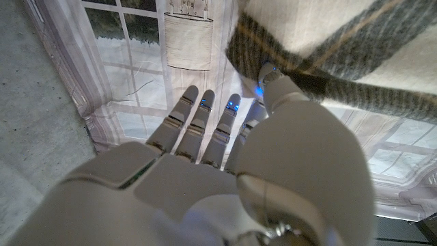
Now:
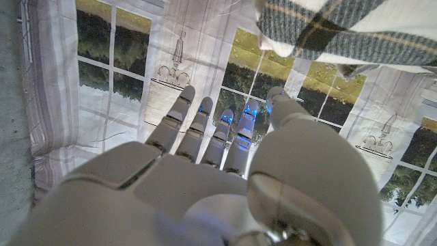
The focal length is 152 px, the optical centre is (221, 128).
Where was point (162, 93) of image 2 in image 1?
[179, 28]
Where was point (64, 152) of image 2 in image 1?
[105, 109]
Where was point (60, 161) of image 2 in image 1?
[105, 118]
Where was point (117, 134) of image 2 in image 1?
[145, 84]
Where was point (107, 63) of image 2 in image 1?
[114, 3]
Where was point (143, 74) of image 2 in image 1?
[154, 10]
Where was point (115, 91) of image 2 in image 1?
[131, 37]
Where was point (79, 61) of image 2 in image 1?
[86, 9]
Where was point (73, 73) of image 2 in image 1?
[85, 25]
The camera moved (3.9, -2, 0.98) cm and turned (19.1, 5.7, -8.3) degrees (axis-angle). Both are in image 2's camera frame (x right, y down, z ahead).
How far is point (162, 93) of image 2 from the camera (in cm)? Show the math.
Match in image 1: (179, 28)
Lens distortion: small, but non-square pixels can throw off triangulation
Depth by eye ≈ 38.8 cm
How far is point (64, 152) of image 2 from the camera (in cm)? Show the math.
Match in image 1: (105, 109)
Lens distortion: small
Without the rotation = (105, 109) rotated by (-19.1, -5.7, 8.3) degrees = (80, 141)
Disparity in x = 80 − 64 = 16 px
Pixels from centre = 80 − 221 = -141 px
Depth = (focal length × move right − pixels from centre × move ahead) / disparity = (152 × 3.9 − (-141) × 0.98) / 16 = (592.8 − (-138.18)) / 16 = 730.98 / 16 = 45.7 cm
